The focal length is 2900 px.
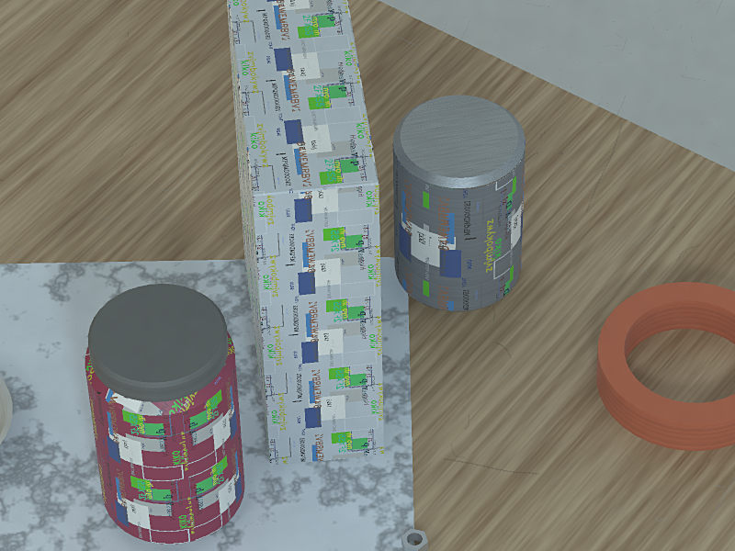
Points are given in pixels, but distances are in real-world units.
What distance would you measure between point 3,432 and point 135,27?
35.5 centimetres

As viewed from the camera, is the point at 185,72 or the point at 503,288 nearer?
the point at 503,288

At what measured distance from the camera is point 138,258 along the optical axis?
170.8 centimetres

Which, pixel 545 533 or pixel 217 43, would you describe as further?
pixel 217 43

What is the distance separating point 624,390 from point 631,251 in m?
0.131

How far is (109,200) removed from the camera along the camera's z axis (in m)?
1.741

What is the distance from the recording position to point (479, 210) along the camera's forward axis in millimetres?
1609

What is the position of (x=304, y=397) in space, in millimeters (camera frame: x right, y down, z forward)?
(-34, 66, 1558)

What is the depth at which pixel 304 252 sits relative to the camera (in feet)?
4.838

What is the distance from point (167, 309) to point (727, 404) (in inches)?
12.62

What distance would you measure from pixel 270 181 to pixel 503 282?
0.257m

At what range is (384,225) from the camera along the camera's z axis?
1.723m

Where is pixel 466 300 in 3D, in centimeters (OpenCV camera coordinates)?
(5.7, 1.4, 166.2)

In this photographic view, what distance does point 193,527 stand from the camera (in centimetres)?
154.9

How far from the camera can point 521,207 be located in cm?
164.1

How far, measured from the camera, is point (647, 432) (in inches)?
63.09

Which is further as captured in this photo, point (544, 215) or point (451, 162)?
point (544, 215)
